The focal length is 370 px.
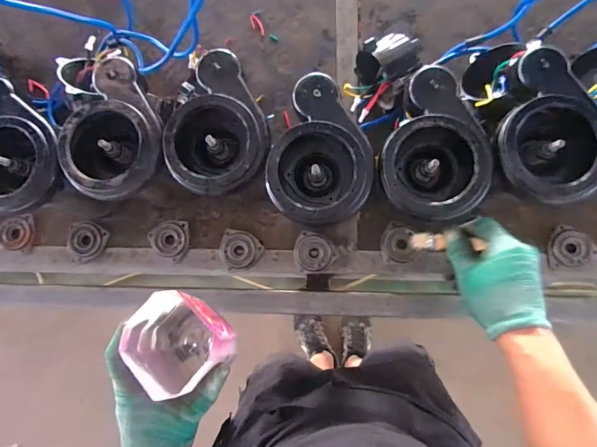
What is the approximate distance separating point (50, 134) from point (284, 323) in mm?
875

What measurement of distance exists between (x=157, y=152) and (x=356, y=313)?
1.193ft

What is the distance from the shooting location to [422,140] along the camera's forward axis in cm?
44.0

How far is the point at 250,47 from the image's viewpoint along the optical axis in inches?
24.55

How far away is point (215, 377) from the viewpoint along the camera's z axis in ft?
1.171

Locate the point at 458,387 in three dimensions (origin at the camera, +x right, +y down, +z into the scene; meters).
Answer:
(0.429, 0.440, 0.988)

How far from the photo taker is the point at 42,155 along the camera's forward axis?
0.439 metres

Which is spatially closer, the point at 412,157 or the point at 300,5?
the point at 412,157

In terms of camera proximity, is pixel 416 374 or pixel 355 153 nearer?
pixel 355 153

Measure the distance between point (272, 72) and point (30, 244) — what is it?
497 mm

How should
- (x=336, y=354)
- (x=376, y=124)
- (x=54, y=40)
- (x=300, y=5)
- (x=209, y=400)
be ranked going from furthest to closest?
(x=336, y=354)
(x=54, y=40)
(x=300, y=5)
(x=376, y=124)
(x=209, y=400)

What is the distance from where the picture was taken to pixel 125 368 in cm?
33.8

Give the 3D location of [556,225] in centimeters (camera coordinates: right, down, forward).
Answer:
(38.4, 0.3, 54.7)

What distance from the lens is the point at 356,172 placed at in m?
0.401

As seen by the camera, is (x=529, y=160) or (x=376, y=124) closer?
(x=529, y=160)

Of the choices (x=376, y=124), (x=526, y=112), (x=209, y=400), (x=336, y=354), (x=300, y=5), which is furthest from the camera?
(x=336, y=354)

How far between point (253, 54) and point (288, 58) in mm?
61

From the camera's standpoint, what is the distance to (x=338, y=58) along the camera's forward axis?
1.995ft

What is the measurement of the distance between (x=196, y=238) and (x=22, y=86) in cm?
41.8

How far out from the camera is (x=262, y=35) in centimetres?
62.5

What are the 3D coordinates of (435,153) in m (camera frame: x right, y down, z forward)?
(0.161, -0.082, 0.433)

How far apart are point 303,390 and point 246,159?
0.359 meters

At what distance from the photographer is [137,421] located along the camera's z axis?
0.346 m
